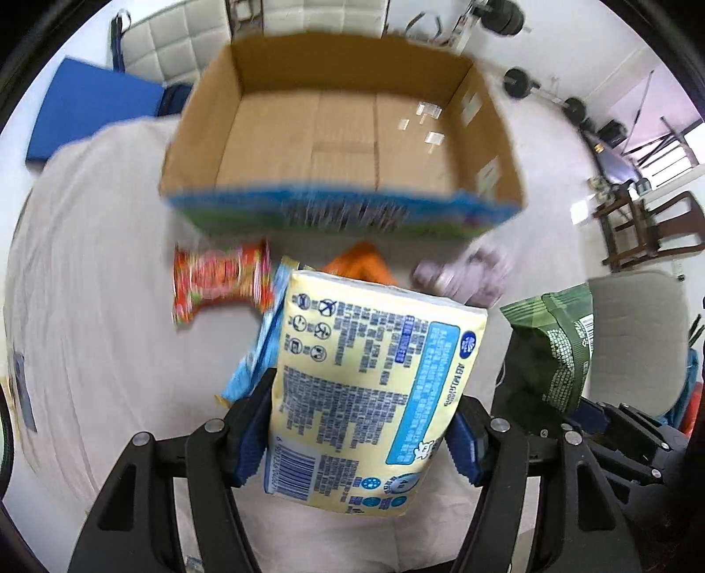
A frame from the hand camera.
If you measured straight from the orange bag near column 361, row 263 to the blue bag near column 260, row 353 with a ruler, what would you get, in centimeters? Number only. 13.3
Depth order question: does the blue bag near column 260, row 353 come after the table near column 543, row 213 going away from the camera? No
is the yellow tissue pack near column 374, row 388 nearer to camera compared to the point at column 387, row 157 Yes
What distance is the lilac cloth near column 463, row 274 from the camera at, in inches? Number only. 11.4
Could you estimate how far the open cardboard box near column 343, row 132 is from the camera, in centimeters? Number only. 30.7
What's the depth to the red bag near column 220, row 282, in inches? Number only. 9.7
